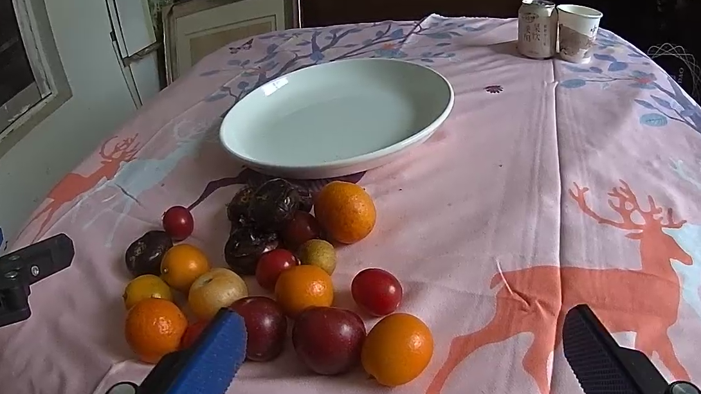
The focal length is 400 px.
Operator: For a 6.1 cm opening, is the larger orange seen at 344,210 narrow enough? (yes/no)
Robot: Yes
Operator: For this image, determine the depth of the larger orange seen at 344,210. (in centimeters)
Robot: 27.0 cm
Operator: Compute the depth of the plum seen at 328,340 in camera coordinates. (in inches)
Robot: 7.7 in
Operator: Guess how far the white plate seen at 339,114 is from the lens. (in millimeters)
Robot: 451 mm
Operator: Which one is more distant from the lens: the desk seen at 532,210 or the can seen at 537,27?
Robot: The can
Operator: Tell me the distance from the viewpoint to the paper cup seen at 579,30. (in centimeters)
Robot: 52.2 cm
